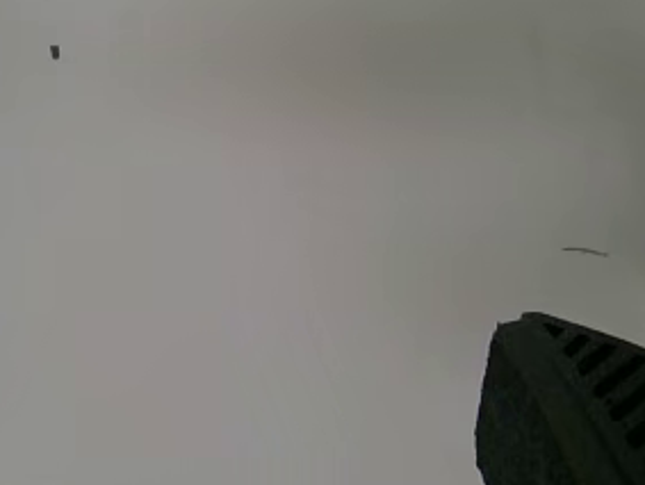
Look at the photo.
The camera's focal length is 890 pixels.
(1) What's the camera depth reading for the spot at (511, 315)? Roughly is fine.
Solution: about 41 cm
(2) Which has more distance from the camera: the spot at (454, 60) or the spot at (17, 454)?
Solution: the spot at (454, 60)
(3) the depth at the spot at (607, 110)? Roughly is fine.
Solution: about 45 cm
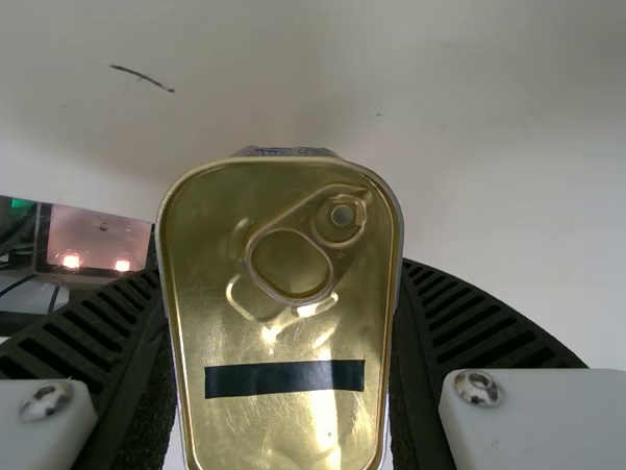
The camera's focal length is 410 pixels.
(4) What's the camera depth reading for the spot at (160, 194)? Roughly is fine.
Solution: about 16 cm
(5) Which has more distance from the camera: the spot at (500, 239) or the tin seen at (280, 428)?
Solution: the spot at (500, 239)
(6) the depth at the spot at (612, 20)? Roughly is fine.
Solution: about 18 cm
